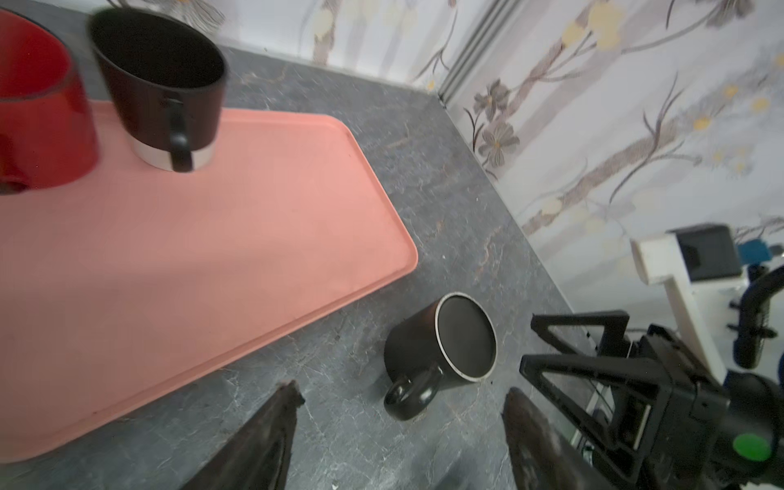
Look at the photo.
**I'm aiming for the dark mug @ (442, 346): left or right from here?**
right

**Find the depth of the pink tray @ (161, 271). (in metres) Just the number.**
0.235

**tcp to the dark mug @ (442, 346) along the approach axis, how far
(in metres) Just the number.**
0.115

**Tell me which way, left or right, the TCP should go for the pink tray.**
left

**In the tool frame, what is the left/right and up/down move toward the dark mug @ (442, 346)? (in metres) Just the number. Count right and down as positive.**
(0.039, 0.097)

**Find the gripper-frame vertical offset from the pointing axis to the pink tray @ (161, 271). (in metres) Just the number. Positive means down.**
0.039

